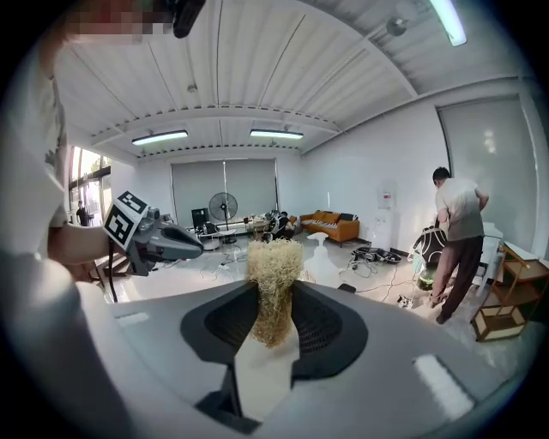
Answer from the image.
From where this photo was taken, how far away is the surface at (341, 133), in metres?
2.61 m
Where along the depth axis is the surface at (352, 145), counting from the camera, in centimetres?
242 cm
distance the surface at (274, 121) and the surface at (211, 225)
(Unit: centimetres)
259 cm
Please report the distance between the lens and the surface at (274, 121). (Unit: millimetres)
2074 mm
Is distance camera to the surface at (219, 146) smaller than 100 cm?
Nope
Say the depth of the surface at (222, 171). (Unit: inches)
145 in
